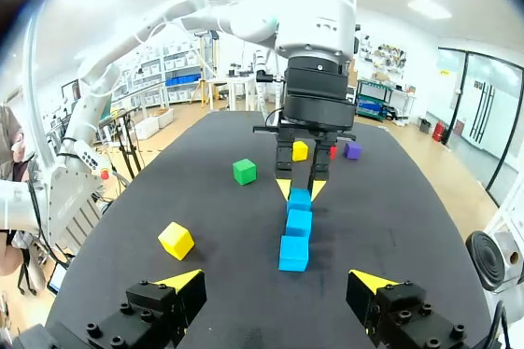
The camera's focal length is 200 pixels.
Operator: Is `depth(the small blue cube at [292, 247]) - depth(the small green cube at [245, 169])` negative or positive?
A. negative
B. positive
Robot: A
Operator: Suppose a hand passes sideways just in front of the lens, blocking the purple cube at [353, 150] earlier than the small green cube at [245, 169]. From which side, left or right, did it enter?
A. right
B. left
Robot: A
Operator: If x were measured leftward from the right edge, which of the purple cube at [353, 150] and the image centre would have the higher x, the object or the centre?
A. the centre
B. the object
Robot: A
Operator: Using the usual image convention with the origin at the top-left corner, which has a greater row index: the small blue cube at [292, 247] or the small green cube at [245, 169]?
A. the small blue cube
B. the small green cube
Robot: A
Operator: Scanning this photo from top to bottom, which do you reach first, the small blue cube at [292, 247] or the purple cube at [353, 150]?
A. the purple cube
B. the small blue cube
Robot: A
